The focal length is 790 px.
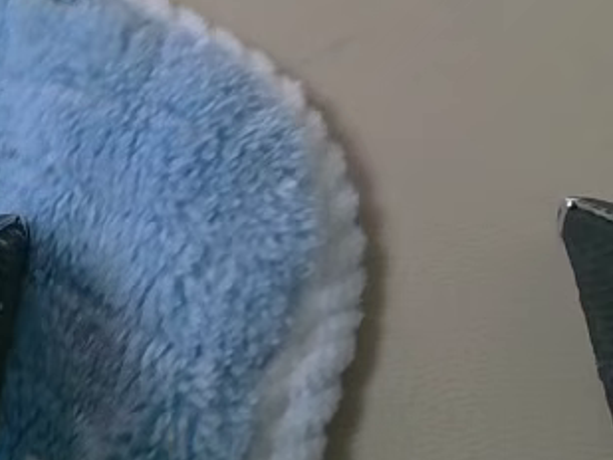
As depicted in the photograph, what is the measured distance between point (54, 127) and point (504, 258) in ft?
0.204

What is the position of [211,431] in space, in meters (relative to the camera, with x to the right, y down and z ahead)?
(-0.011, 0.023, 0.088)

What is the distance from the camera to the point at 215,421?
3.49 inches

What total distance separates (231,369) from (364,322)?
2.1 centimetres

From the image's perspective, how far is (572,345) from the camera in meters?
0.102

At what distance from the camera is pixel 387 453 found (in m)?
0.097

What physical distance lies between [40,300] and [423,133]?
5.7 cm

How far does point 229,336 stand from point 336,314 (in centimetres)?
1.6

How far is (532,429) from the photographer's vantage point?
0.320ft

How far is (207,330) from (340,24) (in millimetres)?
55

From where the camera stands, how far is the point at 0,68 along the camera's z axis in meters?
0.108

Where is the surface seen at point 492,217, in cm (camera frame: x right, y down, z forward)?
(2.5, -0.2, 10.7)

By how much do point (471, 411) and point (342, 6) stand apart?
63mm

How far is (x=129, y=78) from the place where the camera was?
104mm

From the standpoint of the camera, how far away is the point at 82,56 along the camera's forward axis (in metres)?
0.108

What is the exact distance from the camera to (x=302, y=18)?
121 millimetres

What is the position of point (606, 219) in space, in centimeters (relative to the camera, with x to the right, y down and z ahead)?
(3.3, -0.1, 9.1)

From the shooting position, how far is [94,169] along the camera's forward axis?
100 millimetres
